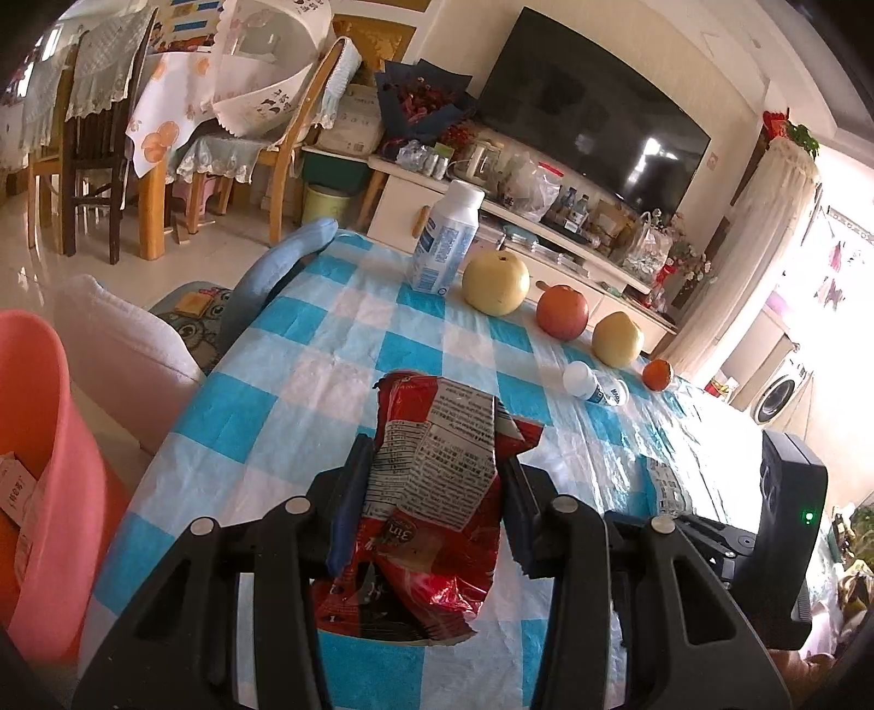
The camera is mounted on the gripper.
Does a leftward nudge carry the orange at pixel [657, 374] away from the centre or toward the centre of the image? Format: JSON

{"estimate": "toward the centre"}

Suppose a half-photo thumbnail must exclude the orange at pixel [657, 374]. Which half, left or right, should it show? Format: JSON

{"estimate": "left"}

